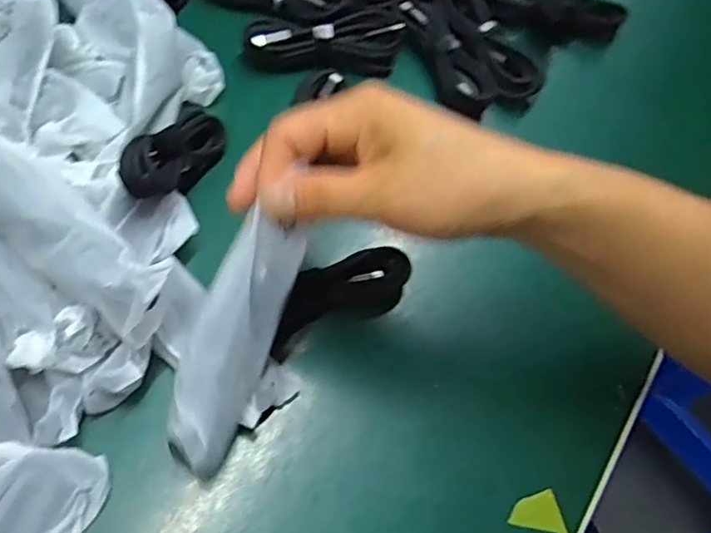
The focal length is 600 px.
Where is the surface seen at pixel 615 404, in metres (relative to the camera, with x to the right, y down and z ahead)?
(0.147, 0.080, 0.357)

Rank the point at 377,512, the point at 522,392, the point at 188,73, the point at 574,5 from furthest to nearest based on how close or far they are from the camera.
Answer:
1. the point at 574,5
2. the point at 188,73
3. the point at 522,392
4. the point at 377,512

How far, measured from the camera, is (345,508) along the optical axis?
0.999ft

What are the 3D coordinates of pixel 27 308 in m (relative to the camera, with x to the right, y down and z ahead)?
(-0.158, 0.020, 0.275)

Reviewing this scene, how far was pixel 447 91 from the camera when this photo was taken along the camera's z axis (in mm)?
452

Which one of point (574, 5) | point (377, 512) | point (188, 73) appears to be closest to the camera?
point (377, 512)

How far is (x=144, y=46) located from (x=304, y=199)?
0.18 m

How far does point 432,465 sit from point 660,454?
94.1 cm

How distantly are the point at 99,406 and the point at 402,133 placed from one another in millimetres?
204

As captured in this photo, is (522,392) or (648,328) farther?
(522,392)

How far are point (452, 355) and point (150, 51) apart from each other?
0.26 metres

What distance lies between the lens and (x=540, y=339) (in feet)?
1.22

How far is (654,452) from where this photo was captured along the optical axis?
3.629 ft

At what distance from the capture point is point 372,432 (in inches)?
13.04

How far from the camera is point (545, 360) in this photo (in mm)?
367

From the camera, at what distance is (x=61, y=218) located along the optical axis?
0.925 feet

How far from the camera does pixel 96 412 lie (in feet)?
0.99

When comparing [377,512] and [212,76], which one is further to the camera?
[212,76]

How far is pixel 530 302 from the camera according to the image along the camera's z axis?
375 millimetres

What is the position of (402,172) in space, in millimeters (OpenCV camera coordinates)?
(18, -37, 254)

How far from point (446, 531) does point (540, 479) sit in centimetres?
6.0

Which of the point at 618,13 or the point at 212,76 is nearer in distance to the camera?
the point at 212,76

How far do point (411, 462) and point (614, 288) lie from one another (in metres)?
0.13
